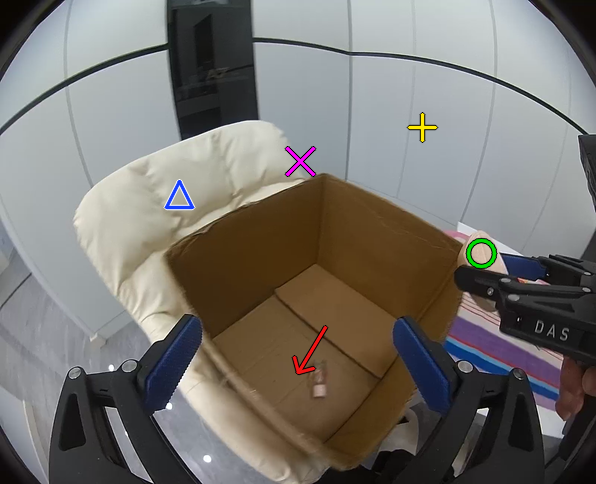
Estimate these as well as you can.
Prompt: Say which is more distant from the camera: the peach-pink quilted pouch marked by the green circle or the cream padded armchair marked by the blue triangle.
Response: the cream padded armchair

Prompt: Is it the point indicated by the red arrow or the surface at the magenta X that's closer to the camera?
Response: the point indicated by the red arrow

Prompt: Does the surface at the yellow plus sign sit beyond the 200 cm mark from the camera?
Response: no

